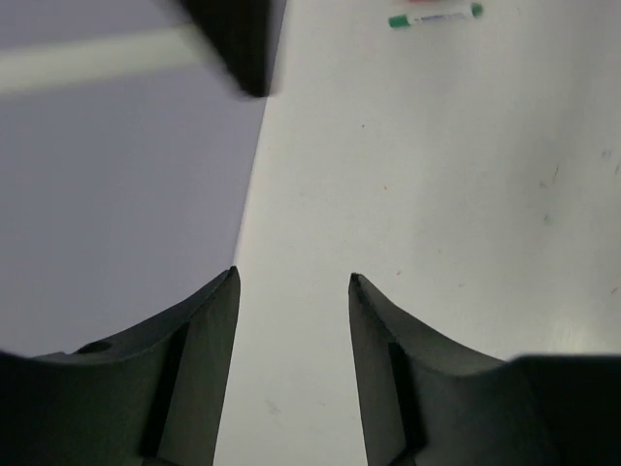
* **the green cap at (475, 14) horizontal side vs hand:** right
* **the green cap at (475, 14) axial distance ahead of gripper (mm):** 378
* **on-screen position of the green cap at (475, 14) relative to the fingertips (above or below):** above
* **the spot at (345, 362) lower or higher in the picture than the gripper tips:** lower
